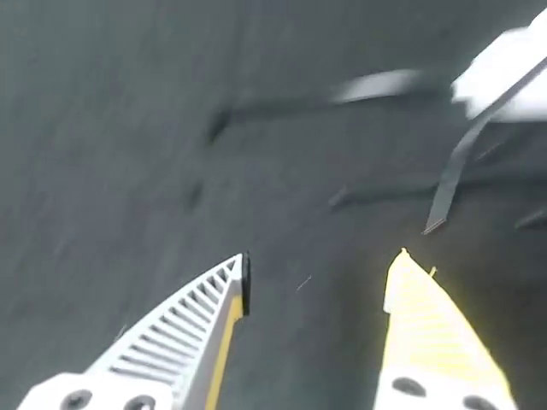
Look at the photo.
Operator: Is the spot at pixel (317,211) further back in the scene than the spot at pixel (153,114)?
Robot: No.
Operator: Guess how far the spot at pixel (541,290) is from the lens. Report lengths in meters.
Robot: 0.165
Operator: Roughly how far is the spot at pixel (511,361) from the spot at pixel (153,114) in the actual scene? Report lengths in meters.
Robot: 0.223
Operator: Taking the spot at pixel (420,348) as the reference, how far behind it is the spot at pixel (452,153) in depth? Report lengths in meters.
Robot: 0.114
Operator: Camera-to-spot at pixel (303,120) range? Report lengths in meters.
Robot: 0.220
